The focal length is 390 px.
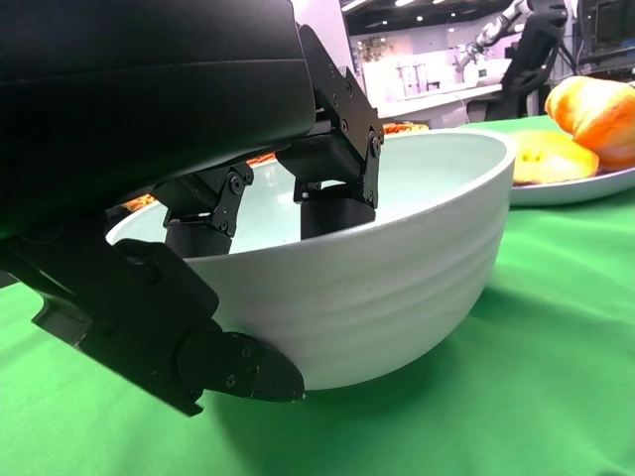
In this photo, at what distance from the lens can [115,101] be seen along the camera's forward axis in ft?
0.221

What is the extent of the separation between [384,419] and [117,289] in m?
0.129

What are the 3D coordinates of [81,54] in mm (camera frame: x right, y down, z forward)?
(-41, -31, 64)

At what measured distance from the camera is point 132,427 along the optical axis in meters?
0.198

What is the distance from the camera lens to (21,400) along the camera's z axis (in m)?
0.239

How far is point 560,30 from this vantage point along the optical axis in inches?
72.09

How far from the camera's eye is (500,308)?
0.222 m

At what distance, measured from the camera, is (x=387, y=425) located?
16.6cm

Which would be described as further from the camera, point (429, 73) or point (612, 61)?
point (429, 73)

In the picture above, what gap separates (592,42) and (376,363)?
3908 millimetres

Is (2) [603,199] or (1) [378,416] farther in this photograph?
(2) [603,199]

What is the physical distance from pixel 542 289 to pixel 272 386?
7.08 inches

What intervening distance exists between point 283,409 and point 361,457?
4.9 centimetres

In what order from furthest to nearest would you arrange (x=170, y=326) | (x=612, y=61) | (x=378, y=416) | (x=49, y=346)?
1. (x=612, y=61)
2. (x=49, y=346)
3. (x=378, y=416)
4. (x=170, y=326)

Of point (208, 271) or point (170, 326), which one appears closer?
point (170, 326)

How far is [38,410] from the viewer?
0.743ft

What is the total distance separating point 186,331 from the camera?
10.3 cm

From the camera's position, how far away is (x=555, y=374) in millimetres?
172

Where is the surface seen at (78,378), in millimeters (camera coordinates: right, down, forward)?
(-159, 91, 249)

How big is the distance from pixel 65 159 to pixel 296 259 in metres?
0.071

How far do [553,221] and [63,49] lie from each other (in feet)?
1.118

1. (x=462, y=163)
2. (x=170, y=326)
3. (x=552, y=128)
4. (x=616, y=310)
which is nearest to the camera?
(x=170, y=326)

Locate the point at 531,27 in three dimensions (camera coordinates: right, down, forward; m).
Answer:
(0.960, -0.982, 1.779)
